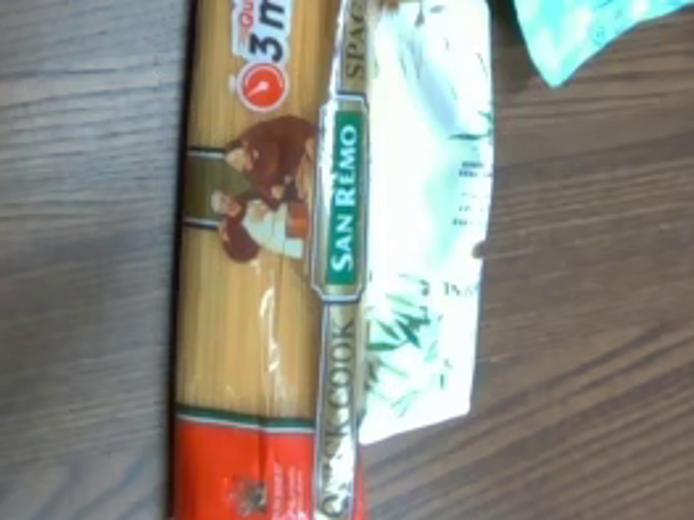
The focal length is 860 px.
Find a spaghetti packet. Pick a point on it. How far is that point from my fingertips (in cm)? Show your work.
Where the fingertips would meet: pixel (232, 438), depth ≈ 9.5 cm
Spaghetti packet: pixel (270, 381), depth ≈ 33.5 cm
Forward = object depth − fingertip depth = 33.5 − 9.5 = 24.0 cm
Right of the fingertips ≈ 1.2 cm
Down from the fingertips ≈ 6.3 cm
Straight-line distance = √(forward² + right² + down²) = √(24.0² + 1.2² + 6.3²) = 24.8 cm
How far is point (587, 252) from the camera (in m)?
0.413
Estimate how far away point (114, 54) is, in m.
0.358
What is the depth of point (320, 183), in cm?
33.3
